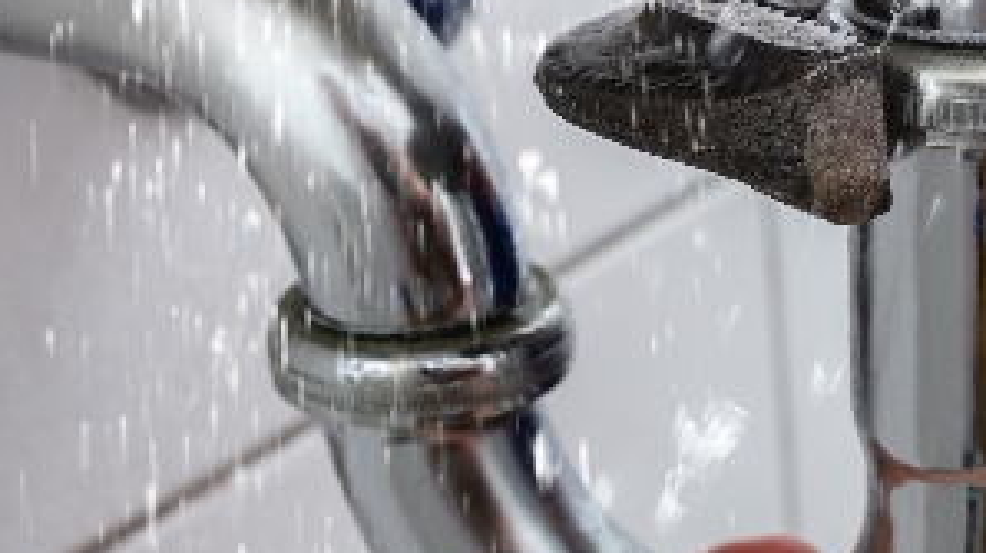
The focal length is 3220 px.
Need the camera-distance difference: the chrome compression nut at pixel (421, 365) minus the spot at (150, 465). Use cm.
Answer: -8
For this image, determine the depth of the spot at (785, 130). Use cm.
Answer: 42
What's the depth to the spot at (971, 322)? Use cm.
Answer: 46
